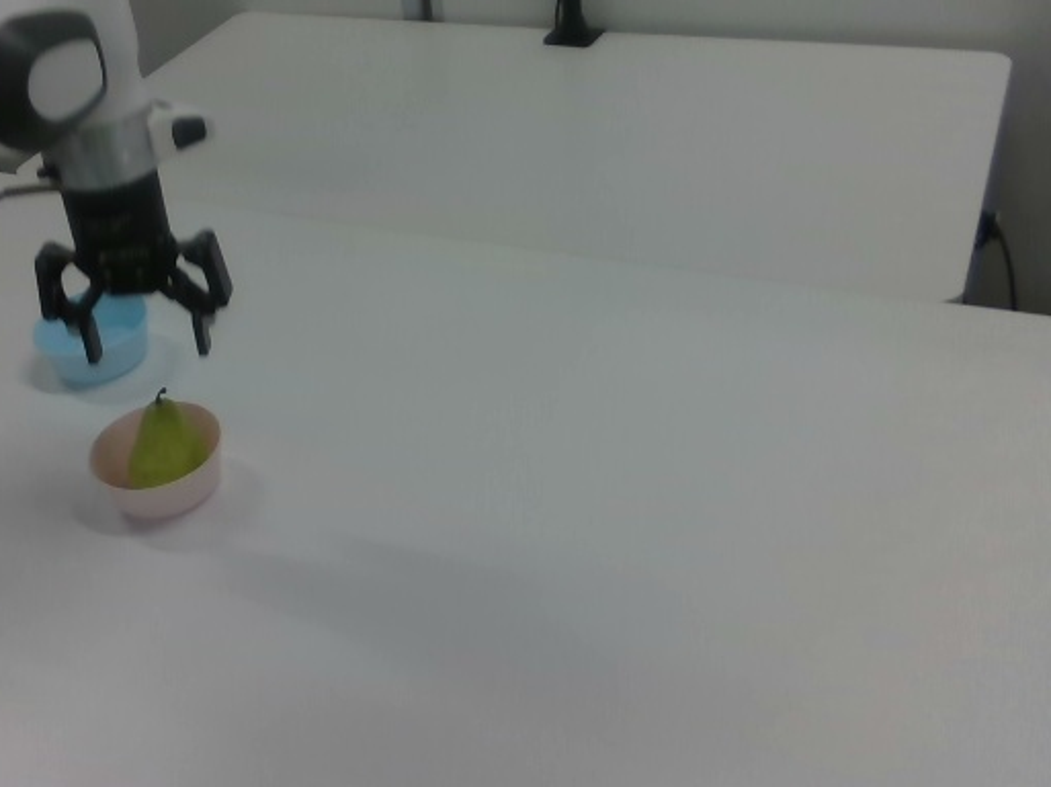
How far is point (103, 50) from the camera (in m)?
0.88
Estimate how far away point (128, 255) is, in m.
0.98
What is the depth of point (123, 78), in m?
0.90
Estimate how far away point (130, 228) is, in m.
0.94
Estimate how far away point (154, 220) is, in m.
0.96
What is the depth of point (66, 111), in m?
0.83
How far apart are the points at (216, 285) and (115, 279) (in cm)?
8.1
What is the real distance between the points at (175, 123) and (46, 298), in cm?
18.3
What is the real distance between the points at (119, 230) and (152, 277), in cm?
5.6
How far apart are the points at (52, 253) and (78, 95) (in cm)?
19.6
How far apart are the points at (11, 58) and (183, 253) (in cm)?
23.9
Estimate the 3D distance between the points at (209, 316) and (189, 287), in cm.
2.9
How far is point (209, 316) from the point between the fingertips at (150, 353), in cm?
6.3
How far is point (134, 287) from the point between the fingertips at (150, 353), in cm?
7.0
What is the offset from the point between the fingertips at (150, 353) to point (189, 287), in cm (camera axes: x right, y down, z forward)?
3.7, -5.5, -2.4
